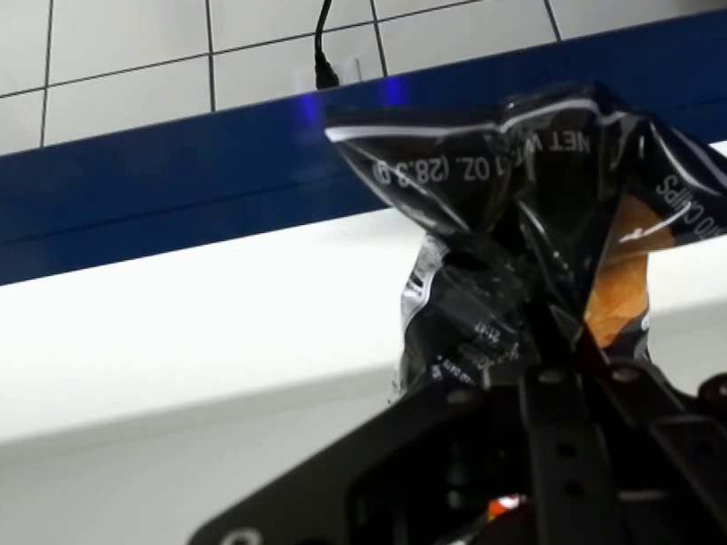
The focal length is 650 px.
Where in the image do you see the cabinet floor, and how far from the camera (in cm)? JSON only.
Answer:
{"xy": [123, 327], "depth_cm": 37.9}

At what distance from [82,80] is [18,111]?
8.3cm

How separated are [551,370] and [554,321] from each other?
0.024 metres

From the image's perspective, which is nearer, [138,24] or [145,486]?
[145,486]

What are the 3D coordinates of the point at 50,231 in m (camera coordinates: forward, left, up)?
(0.324, 0.145, 0.019)

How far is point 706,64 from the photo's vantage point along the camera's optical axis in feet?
0.971

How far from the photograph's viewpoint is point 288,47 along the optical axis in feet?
2.626

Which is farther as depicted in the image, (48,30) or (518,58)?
(48,30)

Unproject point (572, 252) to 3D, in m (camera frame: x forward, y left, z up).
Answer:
(0.145, -0.047, 0.005)

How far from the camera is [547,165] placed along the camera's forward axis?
0.147m

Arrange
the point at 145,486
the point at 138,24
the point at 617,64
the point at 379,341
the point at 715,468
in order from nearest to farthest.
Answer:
the point at 715,468, the point at 617,64, the point at 379,341, the point at 145,486, the point at 138,24

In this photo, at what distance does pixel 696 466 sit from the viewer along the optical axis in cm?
8.8

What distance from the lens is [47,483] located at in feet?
2.022

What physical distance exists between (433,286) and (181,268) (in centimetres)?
19.3

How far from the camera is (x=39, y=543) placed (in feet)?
1.969

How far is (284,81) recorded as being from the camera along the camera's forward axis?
2.574 feet

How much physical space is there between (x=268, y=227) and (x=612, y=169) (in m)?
0.186

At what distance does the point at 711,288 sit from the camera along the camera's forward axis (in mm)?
455
